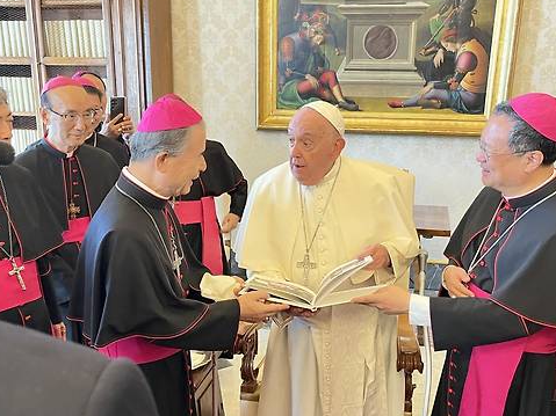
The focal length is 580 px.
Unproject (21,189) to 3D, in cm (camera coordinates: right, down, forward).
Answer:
(-106, -8, 243)

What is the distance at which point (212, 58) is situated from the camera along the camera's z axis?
5.09 m

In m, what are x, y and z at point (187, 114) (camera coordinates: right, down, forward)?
(-0.29, -0.30, 1.89)

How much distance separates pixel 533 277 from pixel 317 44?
3.45m

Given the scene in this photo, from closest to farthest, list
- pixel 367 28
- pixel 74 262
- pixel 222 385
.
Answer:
pixel 74 262 < pixel 222 385 < pixel 367 28

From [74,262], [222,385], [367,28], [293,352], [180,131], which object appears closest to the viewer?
[180,131]

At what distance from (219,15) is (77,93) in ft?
7.45

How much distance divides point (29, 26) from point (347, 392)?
440cm

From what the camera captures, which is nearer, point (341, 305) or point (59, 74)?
point (341, 305)

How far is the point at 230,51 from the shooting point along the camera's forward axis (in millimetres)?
5044

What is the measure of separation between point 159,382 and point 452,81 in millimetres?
3603

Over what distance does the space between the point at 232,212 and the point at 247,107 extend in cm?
136

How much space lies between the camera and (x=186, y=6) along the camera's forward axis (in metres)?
5.06

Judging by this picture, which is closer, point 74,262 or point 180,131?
point 180,131

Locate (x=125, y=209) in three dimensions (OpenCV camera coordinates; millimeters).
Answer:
(-482, 5, 1844)

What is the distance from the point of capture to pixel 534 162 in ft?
6.10

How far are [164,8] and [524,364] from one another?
4153 mm

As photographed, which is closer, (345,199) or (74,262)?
(345,199)

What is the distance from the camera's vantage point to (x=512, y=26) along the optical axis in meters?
4.39

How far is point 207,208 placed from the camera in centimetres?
370

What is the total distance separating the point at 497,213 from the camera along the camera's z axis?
214cm

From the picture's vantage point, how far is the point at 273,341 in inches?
88.4

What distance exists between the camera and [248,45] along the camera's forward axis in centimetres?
500
